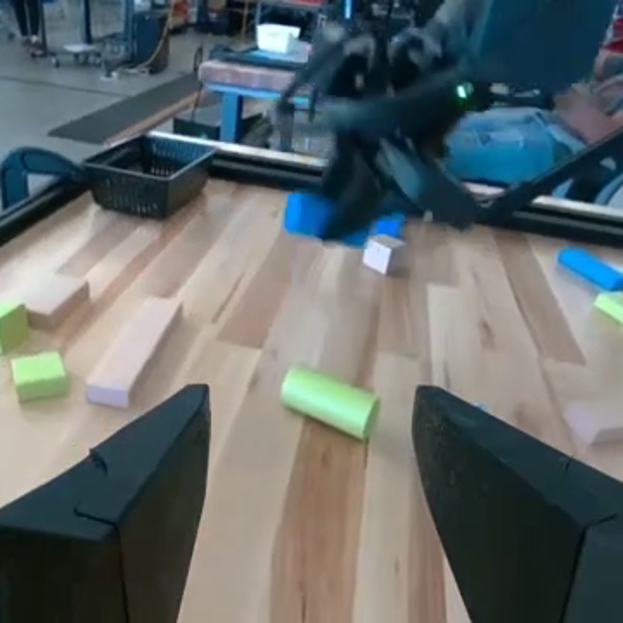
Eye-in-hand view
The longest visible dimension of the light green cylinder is 6.5 centimeters.
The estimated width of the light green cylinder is 3.0 centimeters.
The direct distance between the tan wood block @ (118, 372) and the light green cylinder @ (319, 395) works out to 13.8 centimeters.
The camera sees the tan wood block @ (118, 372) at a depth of 38.4 centimeters.
